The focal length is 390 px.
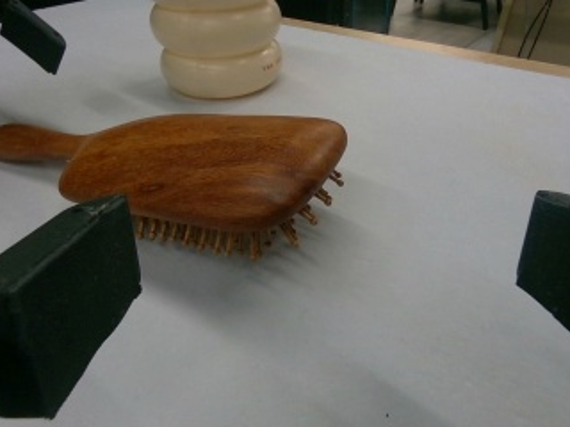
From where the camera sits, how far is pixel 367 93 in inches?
12.51

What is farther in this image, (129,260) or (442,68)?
(442,68)

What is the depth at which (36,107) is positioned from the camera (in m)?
0.317

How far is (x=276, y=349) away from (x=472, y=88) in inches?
11.20

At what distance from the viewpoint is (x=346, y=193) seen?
21.4cm

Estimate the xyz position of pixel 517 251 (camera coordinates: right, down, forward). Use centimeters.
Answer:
(10.7, 1.8, 17.3)

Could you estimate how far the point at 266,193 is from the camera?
0.146 metres

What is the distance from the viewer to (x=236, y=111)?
11.84 inches

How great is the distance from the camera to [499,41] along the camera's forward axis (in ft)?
4.356

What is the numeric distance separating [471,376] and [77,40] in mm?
517

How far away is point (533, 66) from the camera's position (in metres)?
0.406

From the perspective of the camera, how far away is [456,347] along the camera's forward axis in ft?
0.456

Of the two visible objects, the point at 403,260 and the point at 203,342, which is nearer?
the point at 203,342

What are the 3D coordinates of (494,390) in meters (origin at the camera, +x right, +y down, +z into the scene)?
(0.070, 0.060, 0.126)

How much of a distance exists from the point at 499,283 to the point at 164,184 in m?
0.147

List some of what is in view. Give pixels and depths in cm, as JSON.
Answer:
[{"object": "hairbrush", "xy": [200, 164], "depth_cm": 16.2}]

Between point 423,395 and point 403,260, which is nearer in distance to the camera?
point 423,395

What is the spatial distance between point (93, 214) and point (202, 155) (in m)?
0.094
